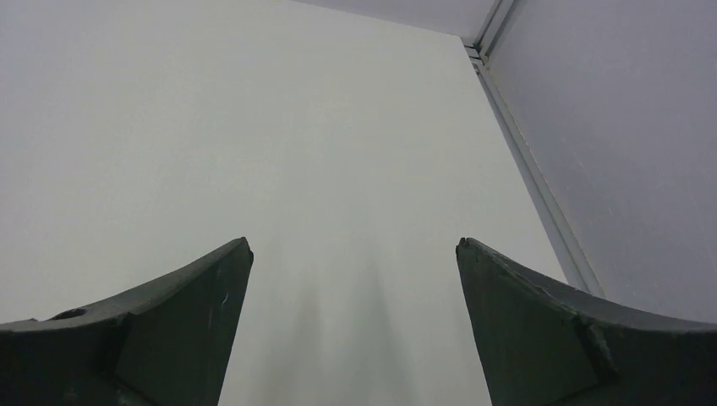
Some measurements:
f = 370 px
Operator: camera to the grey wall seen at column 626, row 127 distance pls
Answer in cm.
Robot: 32.4 centimetres.
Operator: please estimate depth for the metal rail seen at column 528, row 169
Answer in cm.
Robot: 40.4 centimetres.
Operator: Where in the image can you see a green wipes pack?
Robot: I can't find the green wipes pack in this picture.
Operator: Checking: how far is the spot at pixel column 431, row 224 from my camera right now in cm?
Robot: 31.0 centimetres.
